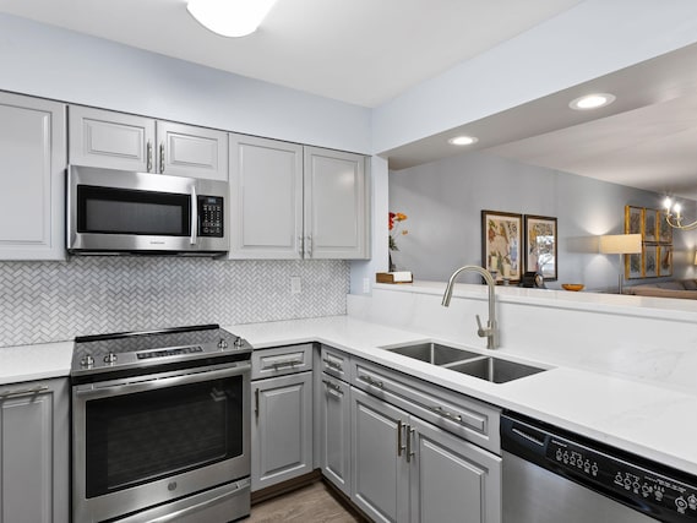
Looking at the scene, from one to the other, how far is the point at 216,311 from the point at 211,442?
2.83 feet

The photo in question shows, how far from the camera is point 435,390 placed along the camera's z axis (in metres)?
1.59

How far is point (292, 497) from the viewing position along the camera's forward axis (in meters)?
2.32

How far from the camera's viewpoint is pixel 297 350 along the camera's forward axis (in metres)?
2.33

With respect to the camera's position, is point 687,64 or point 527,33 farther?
point 527,33

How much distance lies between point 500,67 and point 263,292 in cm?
194

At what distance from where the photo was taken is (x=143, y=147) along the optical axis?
219cm

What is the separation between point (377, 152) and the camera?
2.88m

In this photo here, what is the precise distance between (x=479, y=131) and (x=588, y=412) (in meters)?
1.58

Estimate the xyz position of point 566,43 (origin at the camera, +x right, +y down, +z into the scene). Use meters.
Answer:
(0.90, -0.90, 1.70)

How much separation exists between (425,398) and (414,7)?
1.61m

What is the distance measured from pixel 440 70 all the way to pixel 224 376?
196 centimetres

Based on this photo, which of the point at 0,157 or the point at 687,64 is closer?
the point at 687,64

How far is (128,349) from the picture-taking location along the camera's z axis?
6.87 feet

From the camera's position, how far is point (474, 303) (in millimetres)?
2166

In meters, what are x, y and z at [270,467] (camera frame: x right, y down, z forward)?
(-0.41, 1.09, 2.24)

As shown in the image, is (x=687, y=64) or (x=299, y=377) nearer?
(x=687, y=64)

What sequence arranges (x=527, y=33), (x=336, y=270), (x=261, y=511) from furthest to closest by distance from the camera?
1. (x=336, y=270)
2. (x=261, y=511)
3. (x=527, y=33)

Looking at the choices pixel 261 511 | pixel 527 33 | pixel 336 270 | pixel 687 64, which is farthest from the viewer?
pixel 336 270

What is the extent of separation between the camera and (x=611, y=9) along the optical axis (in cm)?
154

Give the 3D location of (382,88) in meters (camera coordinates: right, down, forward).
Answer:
(0.21, -1.07, 2.58)

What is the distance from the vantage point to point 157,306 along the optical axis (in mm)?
2499

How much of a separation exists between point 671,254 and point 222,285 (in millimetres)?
7767
